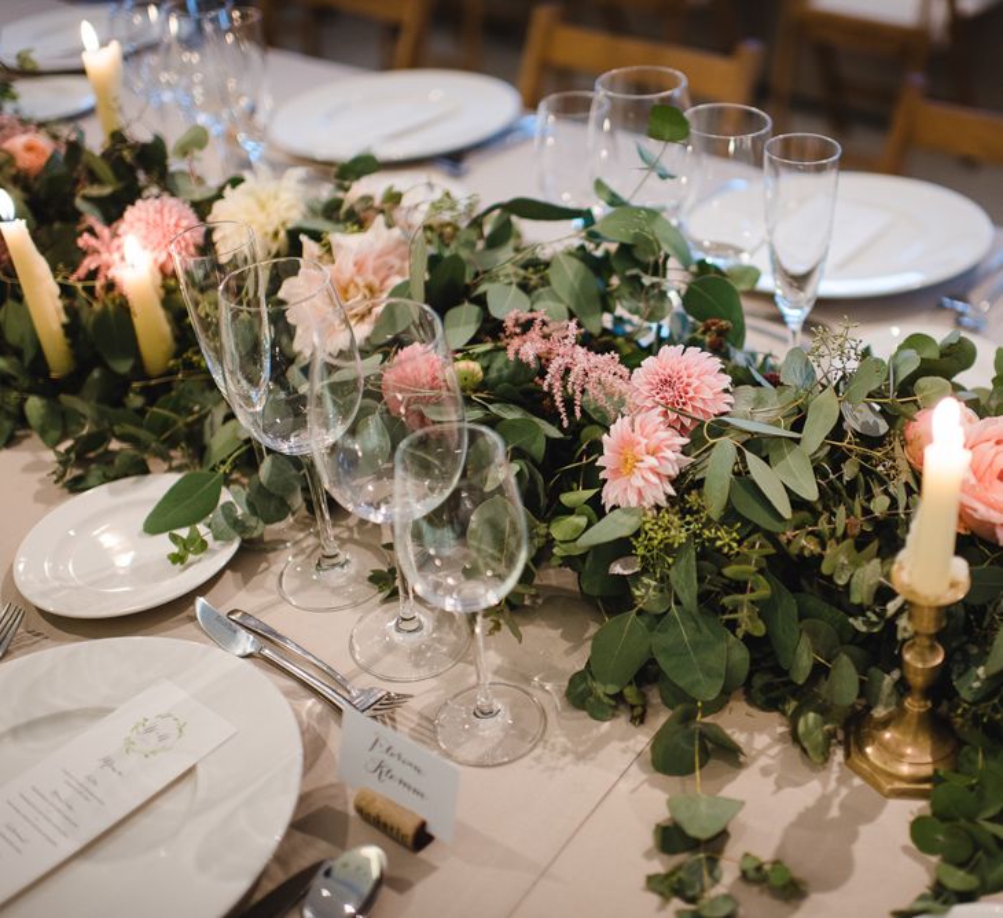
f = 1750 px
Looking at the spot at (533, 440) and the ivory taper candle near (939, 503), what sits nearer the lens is the ivory taper candle near (939, 503).
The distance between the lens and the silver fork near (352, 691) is 95 cm.
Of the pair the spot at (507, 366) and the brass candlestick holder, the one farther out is the spot at (507, 366).
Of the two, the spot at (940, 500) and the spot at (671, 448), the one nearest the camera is the spot at (940, 500).
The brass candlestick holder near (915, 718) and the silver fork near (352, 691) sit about 30 cm from each other.
